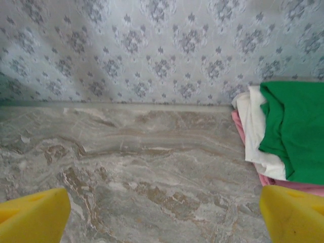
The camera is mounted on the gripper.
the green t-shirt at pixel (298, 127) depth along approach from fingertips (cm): 23.1
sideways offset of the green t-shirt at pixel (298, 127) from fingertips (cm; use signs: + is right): 23.5
